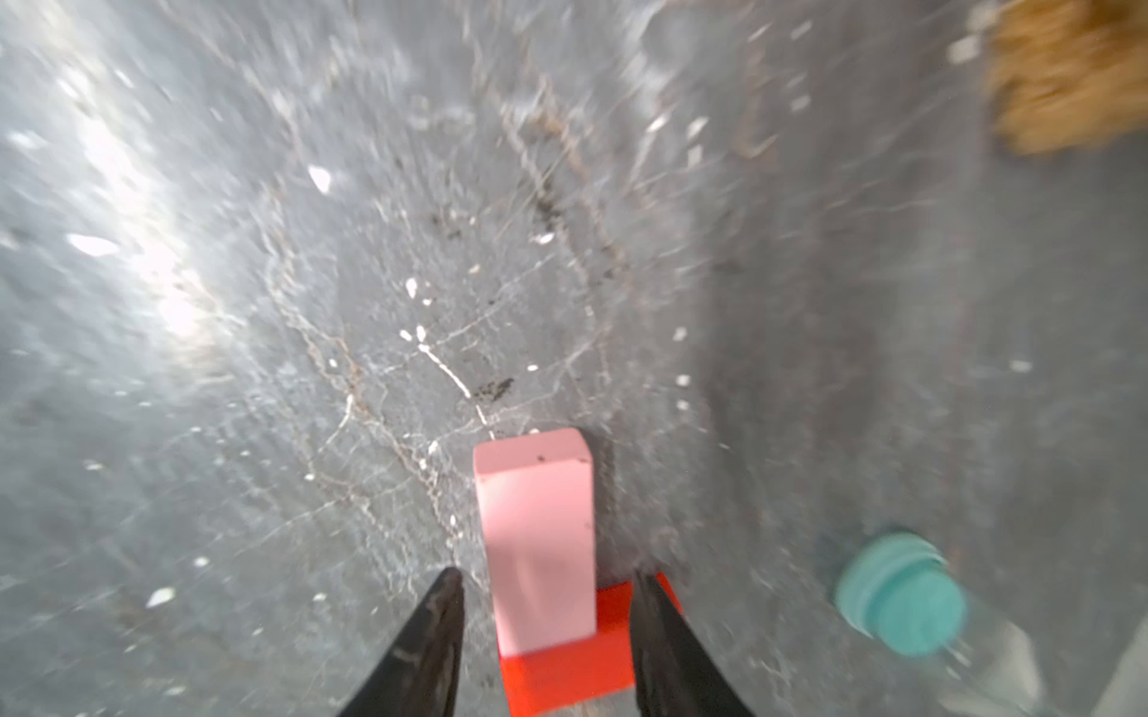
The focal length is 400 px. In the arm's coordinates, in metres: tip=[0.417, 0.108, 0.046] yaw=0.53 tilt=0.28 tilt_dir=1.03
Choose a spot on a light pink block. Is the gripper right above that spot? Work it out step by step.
Light pink block: at (538, 535)
Spot straight below the gripper: (542, 542)
Gap right in the image ≈ -0.001 m
Gap up in the image ≈ 0.003 m
Image right, in the arm's axes = (cos(yaw), sin(yaw)) = (cos(0.53), sin(0.53)) = (0.863, 0.506)
Image up, in the arm's axes = (-sin(yaw), cos(yaw)) = (-0.506, 0.863)
Move = gap right × image right + gap up × image up = -0.001 × (0.863, 0.506) + 0.003 × (-0.506, 0.863) = (-0.002, 0.002) m
Goal = tip + move = (0.417, 0.108) + (-0.002, 0.002) = (0.415, 0.110) m
Distance to move = √((-0.002)² + 0.002²) = 0.003 m
Lined up (within 0.02 m)? 0.003 < 0.02, so yes
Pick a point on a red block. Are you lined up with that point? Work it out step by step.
Red block: at (572, 664)
Spot straight below the gripper: (542, 542)
Gap right in the image ≈ 0.010 m
Gap up in the image ≈ -0.045 m
Image right, in the arm's axes = (cos(yaw), sin(yaw)) = (cos(0.53), sin(0.53)) = (0.863, 0.506)
Image up, in the arm's axes = (-sin(yaw), cos(yaw)) = (-0.506, 0.863)
Move = gap right × image right + gap up × image up = 0.010 × (0.863, 0.506) + (-0.045) × (-0.506, 0.863) = (0.031, -0.034) m
Goal = tip + move = (0.417, 0.108) + (0.031, -0.034) = (0.448, 0.074) m
Distance to move = √(0.031² + (-0.034)²) = 0.046 m
Lined up (within 0.02 m)? 0.046 ≥ 0.02, so no
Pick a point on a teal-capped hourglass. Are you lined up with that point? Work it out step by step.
Teal-capped hourglass: at (900, 601)
Spot straight below the gripper: (542, 542)
Gap right in the image ≈ 0.133 m
Gap up in the image ≈ -0.046 m
Image right, in the arm's axes = (cos(yaw), sin(yaw)) = (cos(0.53), sin(0.53)) = (0.863, 0.506)
Image up, in the arm's axes = (-sin(yaw), cos(yaw)) = (-0.506, 0.863)
Move = gap right × image right + gap up × image up = 0.133 × (0.863, 0.506) + (-0.046) × (-0.506, 0.863) = (0.138, 0.028) m
Goal = tip + move = (0.417, 0.108) + (0.138, 0.028) = (0.555, 0.136) m
Distance to move = √(0.138² + 0.028²) = 0.141 m
Lined up (within 0.02 m)? 0.141 ≥ 0.02, so no
